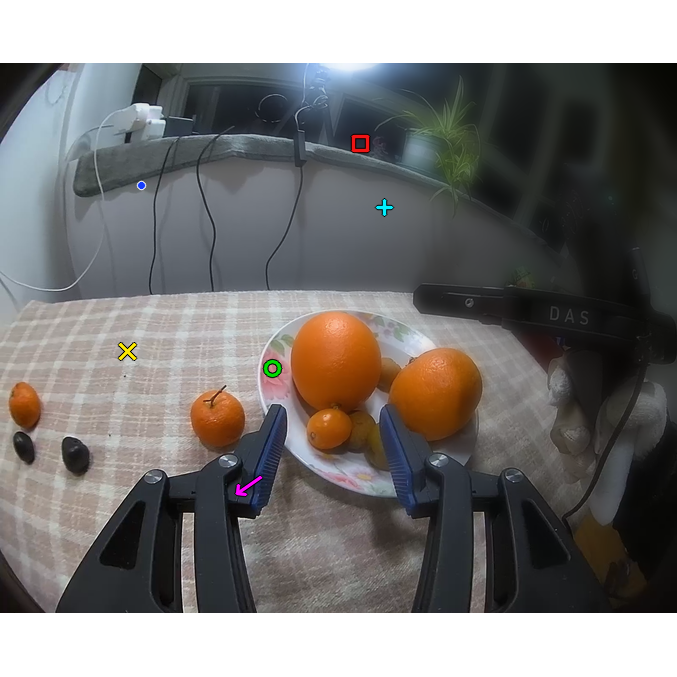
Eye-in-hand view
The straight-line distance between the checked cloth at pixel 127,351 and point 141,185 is 31.5 cm.
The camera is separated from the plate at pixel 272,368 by 18.4 cm.
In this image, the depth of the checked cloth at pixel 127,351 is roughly 18.7 cm.
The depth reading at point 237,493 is 6.7 cm.
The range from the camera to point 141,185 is 28.2 cm.
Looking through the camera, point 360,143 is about 91.7 cm away.
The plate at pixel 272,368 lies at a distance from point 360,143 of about 119.1 cm.
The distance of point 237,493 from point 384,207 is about 52.4 cm.
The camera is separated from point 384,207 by 46.1 cm.
